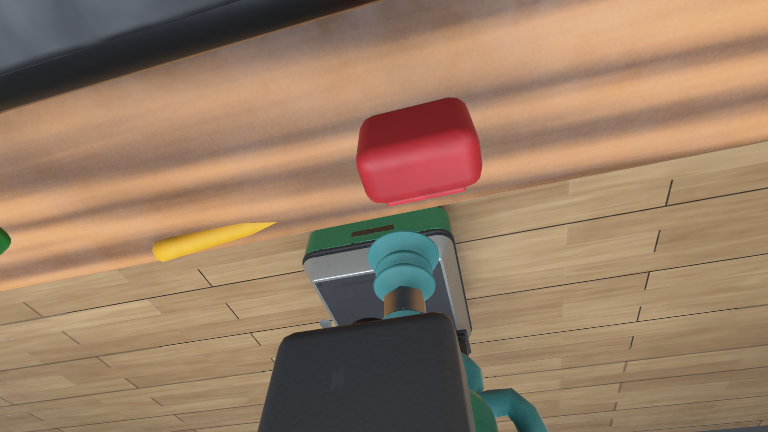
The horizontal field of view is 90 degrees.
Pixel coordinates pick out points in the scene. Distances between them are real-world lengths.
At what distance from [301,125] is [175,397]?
2.481 metres

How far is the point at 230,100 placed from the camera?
0.249 metres

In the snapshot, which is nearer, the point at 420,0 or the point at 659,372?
the point at 420,0

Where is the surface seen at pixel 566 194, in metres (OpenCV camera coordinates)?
(0.598, -0.070, 1.260)

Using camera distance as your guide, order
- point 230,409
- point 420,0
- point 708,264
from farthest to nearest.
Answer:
point 230,409, point 708,264, point 420,0

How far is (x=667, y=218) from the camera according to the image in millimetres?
1319

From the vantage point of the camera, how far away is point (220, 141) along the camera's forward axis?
0.268 metres

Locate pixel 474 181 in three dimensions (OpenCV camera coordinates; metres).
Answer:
(0.038, -0.014, 0.160)

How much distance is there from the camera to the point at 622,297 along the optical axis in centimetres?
158.4

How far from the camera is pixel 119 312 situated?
5.538ft

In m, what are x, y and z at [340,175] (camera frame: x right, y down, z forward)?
(-0.032, -0.030, 0.284)

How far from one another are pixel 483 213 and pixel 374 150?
1209mm

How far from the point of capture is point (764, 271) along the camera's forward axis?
1.478 meters

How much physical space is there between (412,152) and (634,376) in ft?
7.830

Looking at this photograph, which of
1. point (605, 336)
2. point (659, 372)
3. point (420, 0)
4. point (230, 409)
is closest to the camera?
point (420, 0)

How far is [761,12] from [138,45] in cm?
31.0

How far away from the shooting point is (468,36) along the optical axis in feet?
0.731

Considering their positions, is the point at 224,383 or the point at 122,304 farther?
the point at 224,383

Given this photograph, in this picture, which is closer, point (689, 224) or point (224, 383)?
point (689, 224)

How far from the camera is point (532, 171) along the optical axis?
280mm

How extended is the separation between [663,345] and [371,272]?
1.561 m

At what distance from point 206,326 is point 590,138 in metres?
1.846

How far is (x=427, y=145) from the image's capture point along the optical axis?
0.495ft
